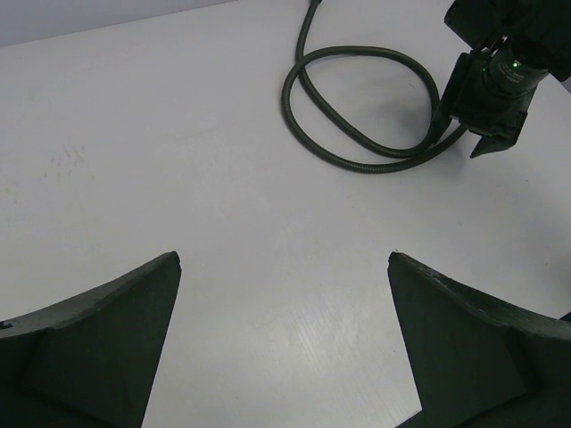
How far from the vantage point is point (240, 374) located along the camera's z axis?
1.261 ft

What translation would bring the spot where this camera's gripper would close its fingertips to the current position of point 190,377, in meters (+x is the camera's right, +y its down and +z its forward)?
(-0.104, 0.154, 0.228)

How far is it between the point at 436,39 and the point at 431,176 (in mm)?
304

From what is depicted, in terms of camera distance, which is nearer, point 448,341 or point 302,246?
point 448,341

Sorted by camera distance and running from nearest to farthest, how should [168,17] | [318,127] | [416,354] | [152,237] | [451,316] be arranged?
[451,316] → [416,354] → [152,237] → [318,127] → [168,17]

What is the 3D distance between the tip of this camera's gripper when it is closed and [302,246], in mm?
305

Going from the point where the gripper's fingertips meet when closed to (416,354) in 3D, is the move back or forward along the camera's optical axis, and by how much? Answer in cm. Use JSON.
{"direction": "back", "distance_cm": 3.0}

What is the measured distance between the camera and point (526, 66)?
1.137 feet

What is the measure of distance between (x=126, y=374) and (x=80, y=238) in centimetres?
38.1

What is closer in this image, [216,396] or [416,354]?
[416,354]

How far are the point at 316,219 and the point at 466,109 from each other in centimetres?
23.5

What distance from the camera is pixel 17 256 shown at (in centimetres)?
40.6

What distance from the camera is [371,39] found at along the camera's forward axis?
625 mm

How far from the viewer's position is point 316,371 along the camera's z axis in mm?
395

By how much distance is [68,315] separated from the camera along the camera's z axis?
83mm

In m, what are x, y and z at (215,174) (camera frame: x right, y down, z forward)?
(-0.099, -0.062, 0.480)

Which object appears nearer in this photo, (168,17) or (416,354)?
(416,354)

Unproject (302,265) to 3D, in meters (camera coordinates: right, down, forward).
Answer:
(0.018, 0.058, 0.443)

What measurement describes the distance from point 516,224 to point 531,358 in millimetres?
528

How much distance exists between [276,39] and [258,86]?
0.111m

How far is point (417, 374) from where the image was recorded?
120 millimetres

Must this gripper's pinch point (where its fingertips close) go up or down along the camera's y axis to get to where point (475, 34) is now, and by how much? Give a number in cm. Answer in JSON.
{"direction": "up", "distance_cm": 21.2}

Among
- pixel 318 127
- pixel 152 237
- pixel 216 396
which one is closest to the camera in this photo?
pixel 216 396

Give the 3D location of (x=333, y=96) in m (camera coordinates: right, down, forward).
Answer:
(0.073, -0.197, 0.560)

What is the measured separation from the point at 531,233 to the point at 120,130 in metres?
0.606

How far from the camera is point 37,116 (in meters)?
0.484

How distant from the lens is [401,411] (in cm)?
38.8
